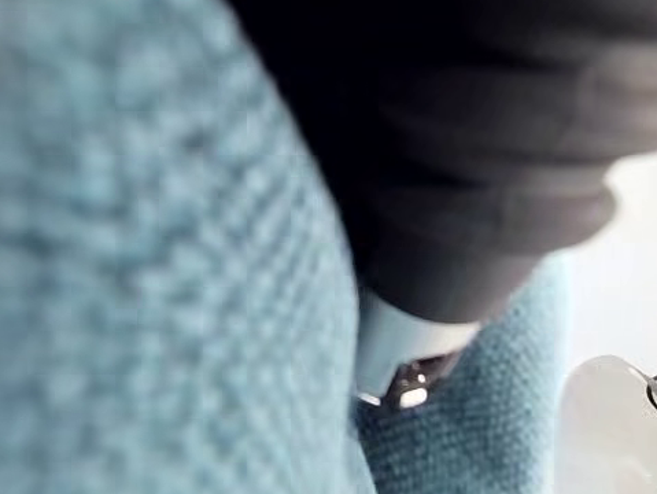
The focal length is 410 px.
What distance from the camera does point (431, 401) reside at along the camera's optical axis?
0.295 feet

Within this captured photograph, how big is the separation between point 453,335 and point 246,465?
0.148 ft

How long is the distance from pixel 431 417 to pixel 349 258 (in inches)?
1.68

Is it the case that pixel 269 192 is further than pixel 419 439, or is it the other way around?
pixel 419 439

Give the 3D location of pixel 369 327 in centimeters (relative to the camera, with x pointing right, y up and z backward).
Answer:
(0.7, -1.4, -7.6)

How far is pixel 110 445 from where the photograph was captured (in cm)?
3.8

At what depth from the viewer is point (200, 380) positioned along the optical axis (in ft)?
0.139

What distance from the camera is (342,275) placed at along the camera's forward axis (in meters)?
0.061

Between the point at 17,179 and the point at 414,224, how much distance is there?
47 millimetres

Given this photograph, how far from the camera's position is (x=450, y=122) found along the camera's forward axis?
5.5 centimetres

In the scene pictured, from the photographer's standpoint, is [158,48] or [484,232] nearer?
[158,48]

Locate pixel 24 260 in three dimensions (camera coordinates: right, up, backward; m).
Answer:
(-0.027, -0.001, -0.036)

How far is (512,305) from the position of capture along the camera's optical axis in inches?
3.39

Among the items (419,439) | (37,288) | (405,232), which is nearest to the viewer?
(37,288)

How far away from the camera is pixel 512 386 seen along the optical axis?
85mm

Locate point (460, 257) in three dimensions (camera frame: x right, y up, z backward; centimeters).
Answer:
(2.0, -0.1, -6.4)

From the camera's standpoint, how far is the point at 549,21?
0.141ft

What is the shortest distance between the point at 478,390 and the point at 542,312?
0.068 feet

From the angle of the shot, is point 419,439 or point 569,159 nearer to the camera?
point 569,159

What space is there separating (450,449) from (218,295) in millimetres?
66

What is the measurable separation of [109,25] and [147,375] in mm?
33

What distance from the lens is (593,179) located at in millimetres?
58

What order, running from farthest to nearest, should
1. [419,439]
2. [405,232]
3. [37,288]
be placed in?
[419,439], [405,232], [37,288]
